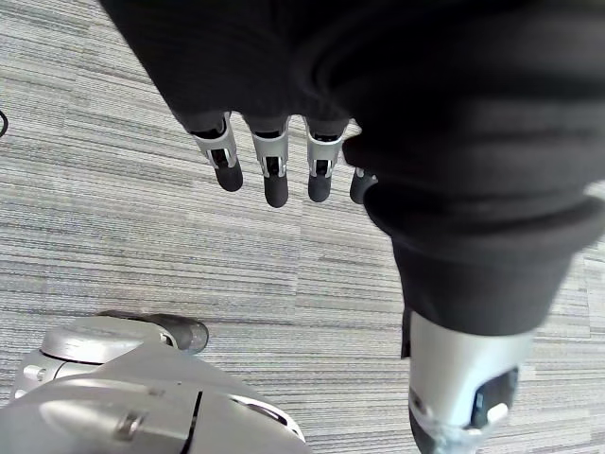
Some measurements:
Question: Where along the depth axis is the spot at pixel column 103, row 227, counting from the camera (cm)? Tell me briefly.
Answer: Maybe 50.1 cm.

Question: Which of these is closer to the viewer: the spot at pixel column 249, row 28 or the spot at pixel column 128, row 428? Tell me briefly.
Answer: Pretty sure it's the spot at pixel column 249, row 28.

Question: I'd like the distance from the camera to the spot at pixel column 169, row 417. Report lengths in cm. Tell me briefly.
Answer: About 12.3 cm.

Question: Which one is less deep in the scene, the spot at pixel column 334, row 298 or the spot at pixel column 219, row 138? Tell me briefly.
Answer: I'd say the spot at pixel column 219, row 138.

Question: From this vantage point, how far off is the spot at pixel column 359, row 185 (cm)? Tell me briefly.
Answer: Approximately 18.3 cm.

